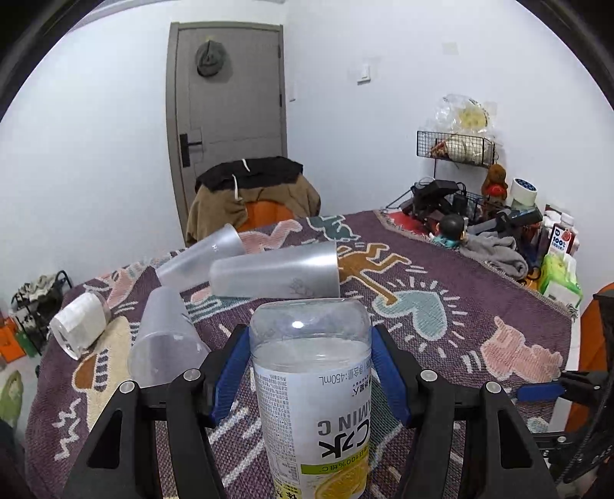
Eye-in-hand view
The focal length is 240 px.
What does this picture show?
A gripper with blue pads holds a bottle labelled vitamin C over a table covered with a patterned purple cloth, with plastic cups lying on it and a grey door behind.

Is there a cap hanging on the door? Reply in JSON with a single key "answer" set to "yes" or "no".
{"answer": "yes"}

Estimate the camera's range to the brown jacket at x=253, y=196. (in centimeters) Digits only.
102.0

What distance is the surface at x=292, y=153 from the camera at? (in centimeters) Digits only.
165.4

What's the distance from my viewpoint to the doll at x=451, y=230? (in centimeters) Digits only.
43.5

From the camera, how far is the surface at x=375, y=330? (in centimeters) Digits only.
10.7

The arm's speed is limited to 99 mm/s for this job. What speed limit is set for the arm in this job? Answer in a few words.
99 mm/s

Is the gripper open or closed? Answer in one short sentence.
The gripper is closed around a bottle.

